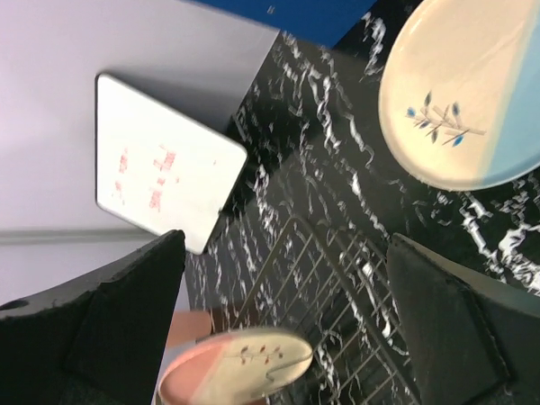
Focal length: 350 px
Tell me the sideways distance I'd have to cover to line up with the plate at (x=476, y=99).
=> That's 17.9 centimeters right.
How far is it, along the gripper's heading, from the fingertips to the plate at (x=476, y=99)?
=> I'd say 19.4 centimeters.
